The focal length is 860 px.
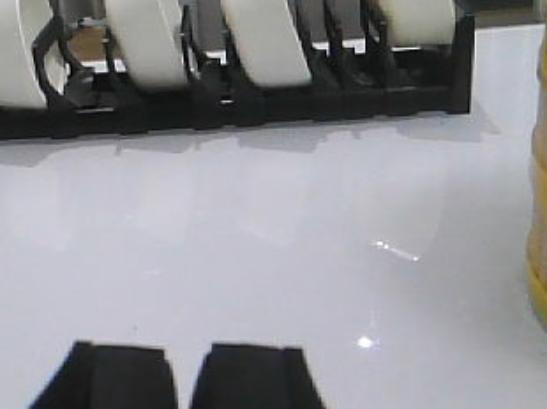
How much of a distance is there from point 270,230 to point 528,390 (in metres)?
0.196

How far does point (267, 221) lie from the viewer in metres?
0.549

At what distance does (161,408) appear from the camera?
0.322 feet

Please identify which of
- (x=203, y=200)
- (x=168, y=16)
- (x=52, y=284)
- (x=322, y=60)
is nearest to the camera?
(x=52, y=284)

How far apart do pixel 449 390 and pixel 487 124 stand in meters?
0.331

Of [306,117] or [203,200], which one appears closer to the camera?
[203,200]

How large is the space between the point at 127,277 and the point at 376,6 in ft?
1.091

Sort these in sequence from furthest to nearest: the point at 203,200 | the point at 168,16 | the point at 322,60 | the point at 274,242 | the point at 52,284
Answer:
the point at 322,60
the point at 168,16
the point at 203,200
the point at 274,242
the point at 52,284

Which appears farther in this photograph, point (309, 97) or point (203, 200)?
point (309, 97)

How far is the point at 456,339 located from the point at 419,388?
0.044m

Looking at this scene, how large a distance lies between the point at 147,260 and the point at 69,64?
0.321 meters

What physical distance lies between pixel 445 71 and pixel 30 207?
0.334 meters

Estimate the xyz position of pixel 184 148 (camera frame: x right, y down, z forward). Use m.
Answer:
(-0.069, -0.043, 0.666)

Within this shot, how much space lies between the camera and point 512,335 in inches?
16.96

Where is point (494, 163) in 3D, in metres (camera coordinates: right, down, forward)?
(0.150, -0.028, 0.613)

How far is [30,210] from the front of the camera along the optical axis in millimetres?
580

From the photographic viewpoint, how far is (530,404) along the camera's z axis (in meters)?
0.384

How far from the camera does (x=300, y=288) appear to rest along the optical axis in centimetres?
47.5

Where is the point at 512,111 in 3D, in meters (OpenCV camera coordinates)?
(0.184, -0.072, 0.700)

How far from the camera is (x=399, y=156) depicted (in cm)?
63.3

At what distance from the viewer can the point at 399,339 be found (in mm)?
430

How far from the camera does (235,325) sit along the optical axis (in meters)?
0.444

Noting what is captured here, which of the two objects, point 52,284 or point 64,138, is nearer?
point 52,284
